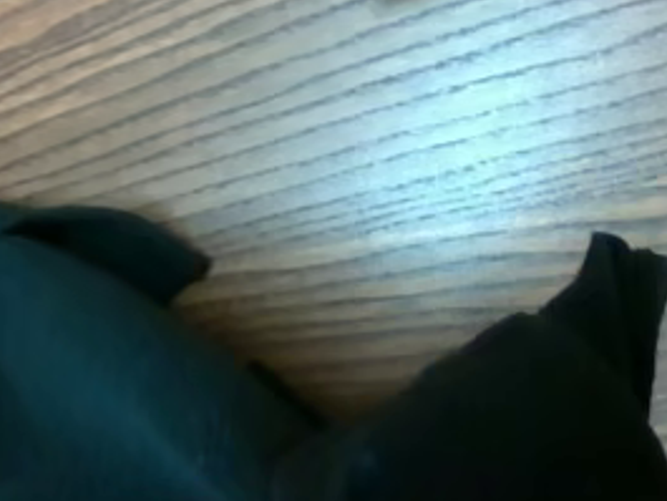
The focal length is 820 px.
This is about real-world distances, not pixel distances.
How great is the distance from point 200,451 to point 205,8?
15.8 centimetres

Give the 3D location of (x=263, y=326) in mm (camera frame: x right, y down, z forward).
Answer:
(-26, 28, 302)

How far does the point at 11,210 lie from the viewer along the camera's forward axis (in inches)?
12.00

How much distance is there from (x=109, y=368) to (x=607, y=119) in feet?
0.62

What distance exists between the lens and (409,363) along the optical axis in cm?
29.2

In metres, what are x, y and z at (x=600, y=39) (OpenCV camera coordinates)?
(0.089, -0.070, 0.273)

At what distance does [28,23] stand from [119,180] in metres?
0.07

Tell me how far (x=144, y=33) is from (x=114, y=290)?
0.10m

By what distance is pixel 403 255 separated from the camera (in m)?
0.29

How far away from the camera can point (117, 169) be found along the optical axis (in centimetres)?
31.2

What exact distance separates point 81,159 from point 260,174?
71 millimetres

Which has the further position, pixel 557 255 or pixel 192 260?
pixel 192 260

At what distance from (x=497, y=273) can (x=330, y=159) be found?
0.07 m

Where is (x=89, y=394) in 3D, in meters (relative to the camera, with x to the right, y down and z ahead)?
(-0.084, 0.050, 0.282)

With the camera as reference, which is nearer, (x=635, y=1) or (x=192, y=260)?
(x=635, y=1)

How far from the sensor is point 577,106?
0.28 meters

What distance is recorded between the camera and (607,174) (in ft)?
0.90

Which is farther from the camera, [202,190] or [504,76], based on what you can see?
[202,190]

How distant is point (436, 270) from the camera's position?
0.945 ft

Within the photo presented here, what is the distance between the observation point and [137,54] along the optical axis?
1.011 ft

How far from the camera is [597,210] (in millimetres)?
276
